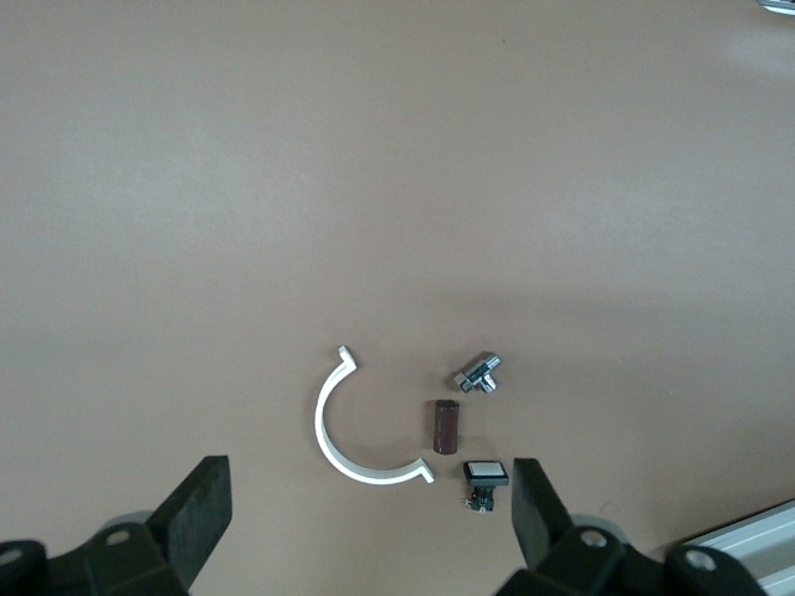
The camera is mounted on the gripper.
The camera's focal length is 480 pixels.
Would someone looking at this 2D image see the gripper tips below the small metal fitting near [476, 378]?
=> Yes.
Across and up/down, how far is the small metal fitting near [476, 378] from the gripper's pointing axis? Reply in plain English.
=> The in-plane displacement from the gripper axis to the small metal fitting near [476, 378] amounts to 10.0 cm right and 6.4 cm down.
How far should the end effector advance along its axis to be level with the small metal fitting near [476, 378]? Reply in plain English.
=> In the pointing direction, the distance still to close between the jaws and the small metal fitting near [476, 378] is 41.2 cm.
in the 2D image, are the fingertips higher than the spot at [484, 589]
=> Yes.
